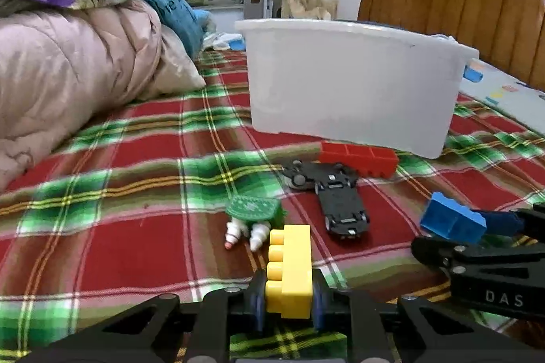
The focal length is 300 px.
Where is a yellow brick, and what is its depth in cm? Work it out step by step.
Location: (290, 271)
Endpoints: (266, 271), (312, 271)
Span in pixels = 312 - 266 = 46 px
Physical span ≈ 2.2 cm
Distance = focal length * physical span / span in pixels = 300 * 2.2 / 46 = 14.3 cm
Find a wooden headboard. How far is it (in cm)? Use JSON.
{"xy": [484, 28], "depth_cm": 76.6}
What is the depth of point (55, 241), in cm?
18.3
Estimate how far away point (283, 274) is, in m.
0.134
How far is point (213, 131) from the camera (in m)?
0.348
